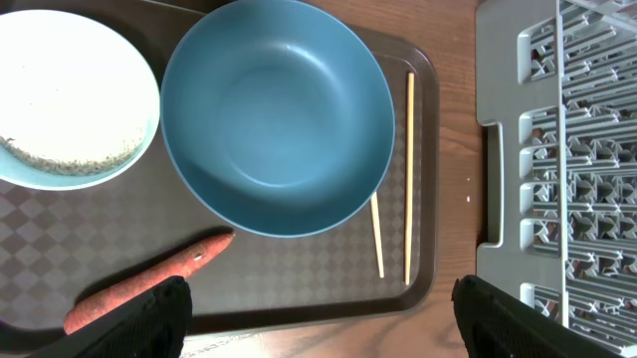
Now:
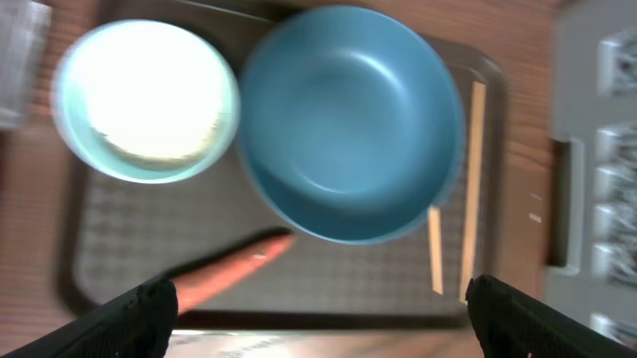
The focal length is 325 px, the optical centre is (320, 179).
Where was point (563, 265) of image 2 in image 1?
[497, 241]
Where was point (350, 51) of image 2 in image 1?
[282, 42]
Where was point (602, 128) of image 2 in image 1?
[523, 114]
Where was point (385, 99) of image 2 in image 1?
[321, 91]
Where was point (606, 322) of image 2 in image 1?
[529, 287]
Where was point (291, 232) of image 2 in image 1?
[230, 230]
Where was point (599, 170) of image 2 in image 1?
[522, 152]
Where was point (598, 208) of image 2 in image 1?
[523, 187]
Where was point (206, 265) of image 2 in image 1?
[140, 272]
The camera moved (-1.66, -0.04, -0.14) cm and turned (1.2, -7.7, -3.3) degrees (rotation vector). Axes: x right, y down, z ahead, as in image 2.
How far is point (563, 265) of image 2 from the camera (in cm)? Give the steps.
Same point in image 1: (497, 241)
Lens distortion: small
With the camera's turn undone = (497, 241) rotated by (-1.2, 7.7, 3.3) degrees = (555, 266)
Disparity in x = 555 − 563 = -8 px, too small to triangulate
Estimated depth ≈ 35.1 cm
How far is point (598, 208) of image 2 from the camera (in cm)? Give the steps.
Same point in image 1: (523, 187)
Lens distortion: small
With the camera's turn undone = (523, 187) rotated by (-1.2, 7.7, 3.3) degrees = (589, 209)
Disparity in x = 589 − 598 = -9 px, too small to triangulate
Estimated depth ≈ 32.3 cm
